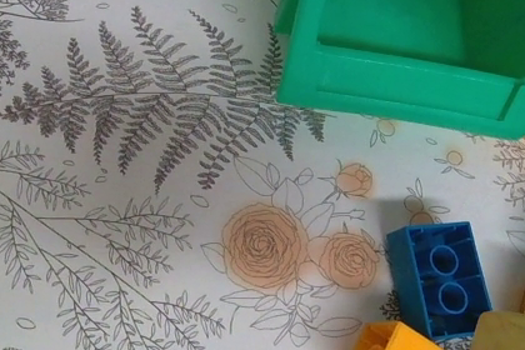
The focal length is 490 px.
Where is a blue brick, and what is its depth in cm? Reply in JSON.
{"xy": [435, 269], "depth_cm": 20.8}
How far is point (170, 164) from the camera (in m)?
0.232
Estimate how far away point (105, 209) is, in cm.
22.1
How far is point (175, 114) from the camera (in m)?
0.241
